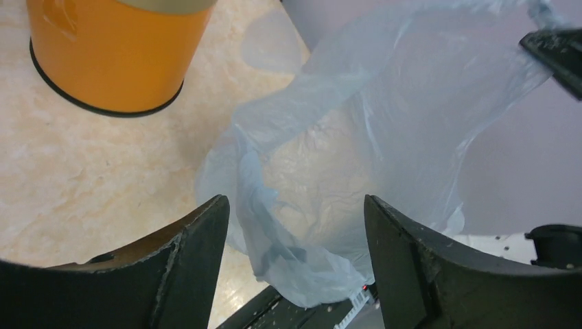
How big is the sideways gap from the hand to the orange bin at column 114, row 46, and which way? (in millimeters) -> 226 mm to the left, approximately.
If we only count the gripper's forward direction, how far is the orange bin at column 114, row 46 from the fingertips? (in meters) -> 0.265 m from the fingertips.
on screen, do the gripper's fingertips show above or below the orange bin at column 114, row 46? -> In the camera image, the gripper's fingertips are below the orange bin at column 114, row 46.
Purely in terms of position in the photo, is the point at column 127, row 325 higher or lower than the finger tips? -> In the photo, the point at column 127, row 325 appears lower than the finger tips.
